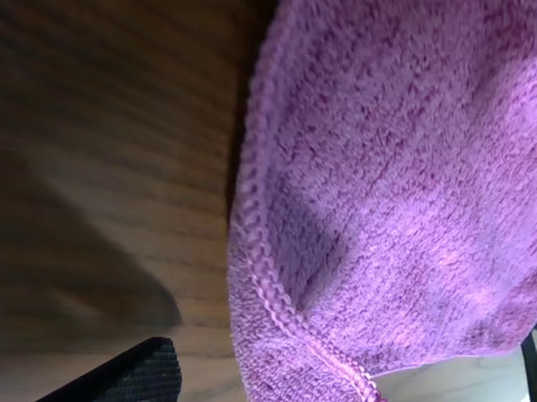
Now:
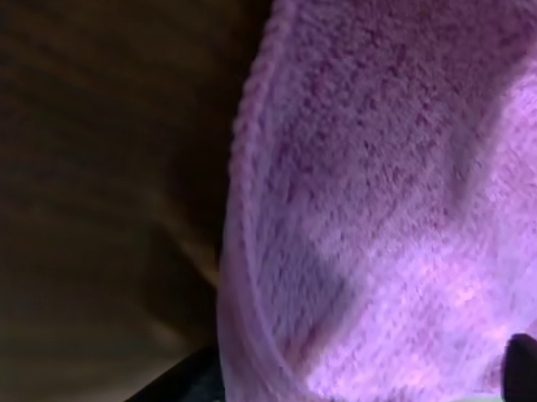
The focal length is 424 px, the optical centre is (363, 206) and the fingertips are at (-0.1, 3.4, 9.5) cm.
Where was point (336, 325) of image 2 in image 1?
[331, 278]
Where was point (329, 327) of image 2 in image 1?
[324, 279]
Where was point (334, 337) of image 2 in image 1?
[329, 289]
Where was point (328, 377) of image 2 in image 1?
[322, 327]
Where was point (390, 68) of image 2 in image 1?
[386, 39]
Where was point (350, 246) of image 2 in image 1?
[346, 203]
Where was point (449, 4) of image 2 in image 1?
out of view
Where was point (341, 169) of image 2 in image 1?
[340, 131]
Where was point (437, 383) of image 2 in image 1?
[422, 341]
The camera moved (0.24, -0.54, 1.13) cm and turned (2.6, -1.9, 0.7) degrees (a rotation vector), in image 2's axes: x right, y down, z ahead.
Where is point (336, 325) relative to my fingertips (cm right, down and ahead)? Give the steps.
Match in image 1: (331, 278)
Lens distortion: small
With the camera's turn undone = (331, 278) rotated by (-2.6, 1.9, -0.7) degrees = (346, 298)
Shift in y = 298 - 325 = -27 px
Pixels from centre = 298 - 206 = 92 px
Depth = (focal length * move down - pixels from centre * move ahead) / shift = (424 * (-0.54) - 92 * 1.13) / (-27) = (-228.96 - 103.96) / (-27) = -332.92 / (-27) = 12.3 cm
Right of the camera = (x - centre x) * depth / focal length = (336 - 363) * 12.3 / 424 = -0.8 cm
Down from the camera = (y - centre y) * depth / focal length = (325 - 206) * 12.3 / 424 = 3.5 cm
Offset = (right, down, depth) - fingertips = (-0.8, 3.5, 12.3) - (-0.1, 3.4, 9.5) = (-0.7, 0.1, 2.8) cm
If I closed now, would that point be between the fingertips? no
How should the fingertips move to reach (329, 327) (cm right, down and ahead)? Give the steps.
Match in image 1: (324, 279)
Lens distortion: small
With the camera's turn undone = (324, 279) rotated by (-2.6, 1.9, -0.7) degrees = (339, 299)
Shift in y = 299 - 327 = -28 px
Pixels from centre = 299 - 206 = 93 px
Depth = (focal length * move down - pixels from centre * move ahead) / shift = (424 * (-0.54) - 93 * 1.13) / (-28) = (-228.96 - 105.09) / (-28) = -334.05 / (-28) = 11.9 cm
Right of the camera = (x - centre x) * depth / focal length = (329 - 363) * 11.9 / 424 = -1.0 cm
Down from the camera = (y - centre y) * depth / focal length = (327 - 206) * 11.9 / 424 = 3.4 cm
Offset = (right, down, depth) - fingertips = (-1.0, 3.4, 11.9) - (-0.1, 3.4, 9.5) = (-0.9, 0.0, 2.4) cm
If I closed now, would that point be between the fingertips? no
